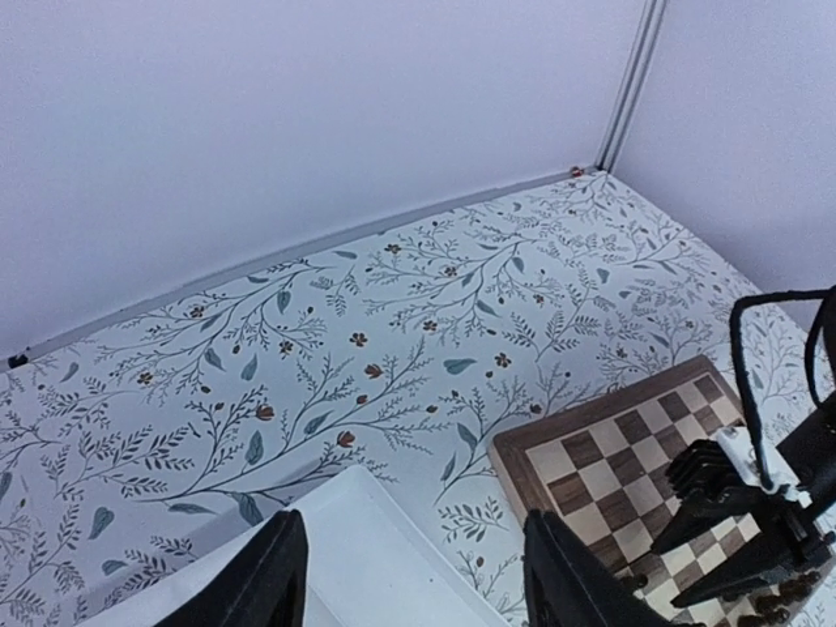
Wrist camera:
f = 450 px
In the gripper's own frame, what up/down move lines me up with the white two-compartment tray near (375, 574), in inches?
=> down by 8.0 inches
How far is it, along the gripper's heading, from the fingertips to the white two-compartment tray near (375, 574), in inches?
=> around 4.2 inches
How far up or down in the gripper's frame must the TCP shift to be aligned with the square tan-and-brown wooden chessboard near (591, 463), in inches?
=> down by 6.7 inches
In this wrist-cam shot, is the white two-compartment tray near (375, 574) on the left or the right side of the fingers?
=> left
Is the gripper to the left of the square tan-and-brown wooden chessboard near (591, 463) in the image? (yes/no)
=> yes
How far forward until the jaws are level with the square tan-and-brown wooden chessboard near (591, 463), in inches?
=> around 7.2 inches
